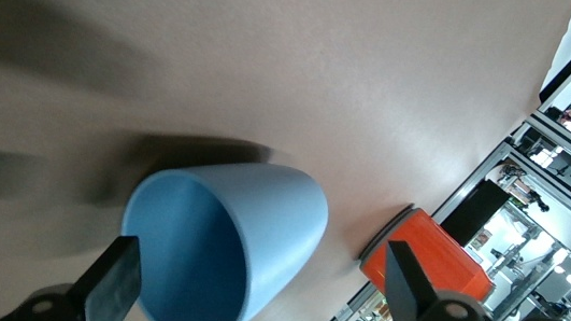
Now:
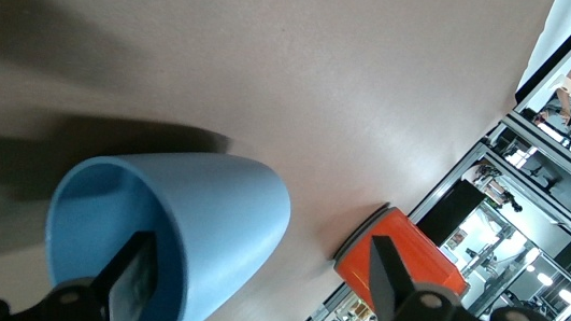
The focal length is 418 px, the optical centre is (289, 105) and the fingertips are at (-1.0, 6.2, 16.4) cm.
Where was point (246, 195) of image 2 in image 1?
[292, 201]
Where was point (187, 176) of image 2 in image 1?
[243, 185]
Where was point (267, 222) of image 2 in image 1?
[310, 224]
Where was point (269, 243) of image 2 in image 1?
[311, 243]
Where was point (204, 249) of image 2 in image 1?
[262, 249]
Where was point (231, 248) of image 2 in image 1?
[283, 249]
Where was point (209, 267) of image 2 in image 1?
[266, 265]
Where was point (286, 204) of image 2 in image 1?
[324, 207]
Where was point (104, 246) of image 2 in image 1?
[168, 248]
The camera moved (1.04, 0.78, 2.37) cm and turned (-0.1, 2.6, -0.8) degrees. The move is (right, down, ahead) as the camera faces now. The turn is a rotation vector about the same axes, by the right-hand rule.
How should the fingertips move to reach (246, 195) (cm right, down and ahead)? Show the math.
In image 1: (292, 201)
Lens distortion: small
Without the rotation = (292, 201) rotated by (0.1, -2.6, 0.8) degrees = (272, 200)
Parallax in x = 272 - 246 = 26 px
Pixels from centre = 272 - 289 = -17 px
Depth = (focal length * move right - pixels from centre * move ahead) / parallax = (418 * 1.04 - (-17) * 2.37) / 26 = (434.72 - (-40.29)) / 26 = 475.01 / 26 = 18.3 cm
Right of the camera = (x - centre x) * depth / focal length = (246 - 289) * 18.3 / 418 = -1.9 cm
Down from the camera = (y - centre y) * depth / focal length = (195 - 105) * 18.3 / 418 = 3.9 cm
Offset = (right, down, depth) - fingertips = (-1.9, 3.9, 18.3) - (-1.0, 6.2, 16.4) = (-0.9, -2.3, 1.9) cm
Between the fingers? no
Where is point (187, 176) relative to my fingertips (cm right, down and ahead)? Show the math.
In image 1: (243, 185)
Lens distortion: small
Without the rotation = (243, 185) rotated by (0.1, -2.6, 0.8) degrees = (223, 184)
Parallax in x = 223 - 187 = 36 px
Pixels from centre = 223 - 289 = -66 px
Depth = (focal length * move right - pixels from centre * move ahead) / parallax = (418 * 1.04 - (-66) * 2.37) / 36 = (434.72 - (-156.42)) / 36 = 591.14 / 36 = 16.4 cm
Right of the camera = (x - centre x) * depth / focal length = (187 - 289) * 16.4 / 418 = -4.0 cm
Down from the camera = (y - centre y) * depth / focal length = (176 - 105) * 16.4 / 418 = 2.8 cm
Offset = (right, down, depth) - fingertips = (-4.0, 2.8, 16.4) - (-1.0, 6.2, 16.4) = (-3.0, -3.4, 0.0) cm
Between the fingers? no
